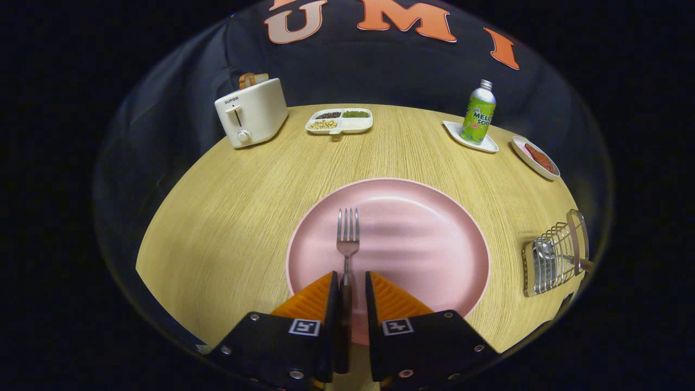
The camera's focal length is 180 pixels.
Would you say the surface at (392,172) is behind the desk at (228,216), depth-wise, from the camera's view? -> Yes.
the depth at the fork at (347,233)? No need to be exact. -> Approximately 18 centimetres.
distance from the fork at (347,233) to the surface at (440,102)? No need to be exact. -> Approximately 64 centimetres.
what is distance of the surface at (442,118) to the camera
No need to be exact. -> Approximately 43 centimetres.
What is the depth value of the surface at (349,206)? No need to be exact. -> Approximately 20 centimetres.
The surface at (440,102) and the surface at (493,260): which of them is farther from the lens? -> The surface at (440,102).
